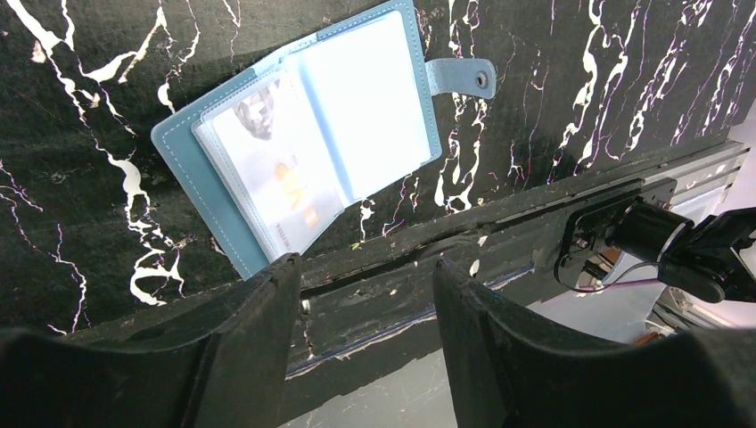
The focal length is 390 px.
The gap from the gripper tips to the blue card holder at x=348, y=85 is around 10.9 centimeters.
